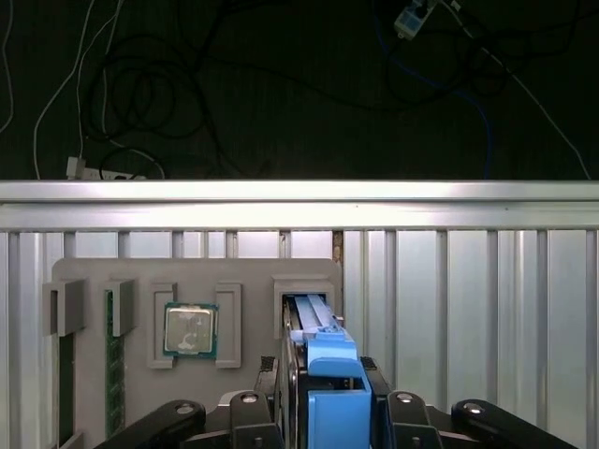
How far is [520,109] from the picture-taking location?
1.142 m

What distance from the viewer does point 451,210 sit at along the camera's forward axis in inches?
11.14

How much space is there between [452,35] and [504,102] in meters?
0.262

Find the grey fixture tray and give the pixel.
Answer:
(254,273)

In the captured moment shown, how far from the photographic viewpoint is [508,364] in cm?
28.4

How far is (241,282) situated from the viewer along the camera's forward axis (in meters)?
0.267

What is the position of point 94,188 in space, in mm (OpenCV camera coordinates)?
(-152, -30, 271)

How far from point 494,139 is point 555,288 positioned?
1.001m

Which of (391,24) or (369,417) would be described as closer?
(369,417)

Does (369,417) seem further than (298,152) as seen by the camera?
No

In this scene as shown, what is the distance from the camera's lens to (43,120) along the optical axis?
3.626 feet

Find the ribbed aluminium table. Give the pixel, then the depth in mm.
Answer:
[467, 309], 283 mm

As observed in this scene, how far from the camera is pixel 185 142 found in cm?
110.8

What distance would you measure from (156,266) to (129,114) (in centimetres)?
100.6

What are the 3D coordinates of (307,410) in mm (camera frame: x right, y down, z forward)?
(3, 59, 119)

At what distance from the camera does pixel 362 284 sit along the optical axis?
281 mm

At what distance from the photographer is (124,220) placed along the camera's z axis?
0.273 m

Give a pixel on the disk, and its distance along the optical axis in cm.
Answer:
(325, 349), 13.0 cm

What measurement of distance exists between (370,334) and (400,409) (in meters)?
0.180

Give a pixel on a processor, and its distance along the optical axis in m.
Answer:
(190, 331), 0.254 m

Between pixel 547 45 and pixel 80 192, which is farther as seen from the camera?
pixel 547 45
